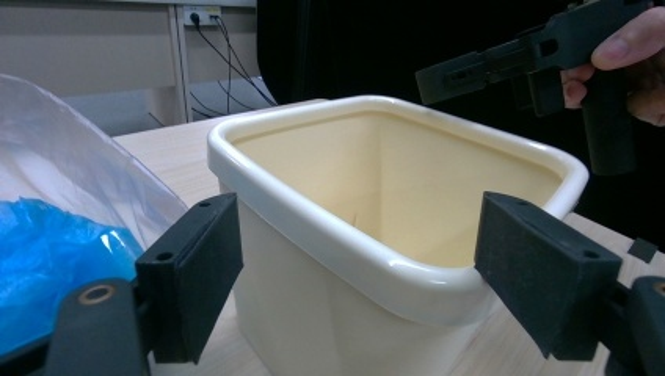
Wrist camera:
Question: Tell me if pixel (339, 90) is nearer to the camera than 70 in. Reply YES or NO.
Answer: YES

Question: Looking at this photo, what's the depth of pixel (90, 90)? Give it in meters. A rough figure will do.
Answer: around 1.37 m

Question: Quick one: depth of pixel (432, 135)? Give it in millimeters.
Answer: around 248 mm

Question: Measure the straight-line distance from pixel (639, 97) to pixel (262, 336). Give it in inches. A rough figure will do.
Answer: around 11 in

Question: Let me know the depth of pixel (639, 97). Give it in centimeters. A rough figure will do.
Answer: around 22 cm

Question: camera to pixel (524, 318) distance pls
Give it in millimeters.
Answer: around 76 mm

